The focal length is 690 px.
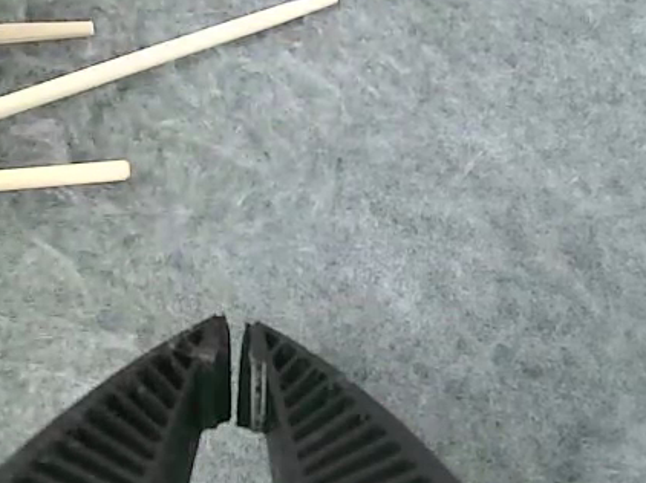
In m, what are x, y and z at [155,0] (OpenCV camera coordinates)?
(-0.051, -0.074, 0.208)

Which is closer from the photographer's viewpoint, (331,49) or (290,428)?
(290,428)

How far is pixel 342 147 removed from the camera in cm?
20.6

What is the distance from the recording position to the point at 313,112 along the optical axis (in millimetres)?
208

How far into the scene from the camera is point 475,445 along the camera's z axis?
0.189 metres

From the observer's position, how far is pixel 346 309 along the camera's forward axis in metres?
0.193

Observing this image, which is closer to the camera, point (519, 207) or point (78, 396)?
point (78, 396)

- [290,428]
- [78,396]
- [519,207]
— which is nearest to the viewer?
[290,428]

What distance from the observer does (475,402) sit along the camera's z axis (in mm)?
192

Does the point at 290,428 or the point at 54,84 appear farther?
the point at 54,84

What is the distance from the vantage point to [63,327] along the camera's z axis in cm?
17.6

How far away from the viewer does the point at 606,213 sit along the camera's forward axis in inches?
8.52

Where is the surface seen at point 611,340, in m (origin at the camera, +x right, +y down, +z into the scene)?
(0.080, 0.027, 0.205)

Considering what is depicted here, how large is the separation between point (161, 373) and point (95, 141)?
0.097 m

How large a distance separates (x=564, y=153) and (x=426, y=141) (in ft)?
0.140

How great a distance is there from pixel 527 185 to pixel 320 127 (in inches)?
2.51

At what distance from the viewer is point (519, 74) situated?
22.5 centimetres

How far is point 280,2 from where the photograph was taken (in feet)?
0.709

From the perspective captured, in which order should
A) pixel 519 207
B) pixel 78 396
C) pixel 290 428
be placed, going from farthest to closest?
pixel 519 207 > pixel 78 396 > pixel 290 428

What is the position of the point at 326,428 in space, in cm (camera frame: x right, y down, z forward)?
(0.0, 2.7, 10.2)

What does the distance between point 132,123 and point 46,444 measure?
0.121 m

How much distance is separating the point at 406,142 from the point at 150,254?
0.271 ft
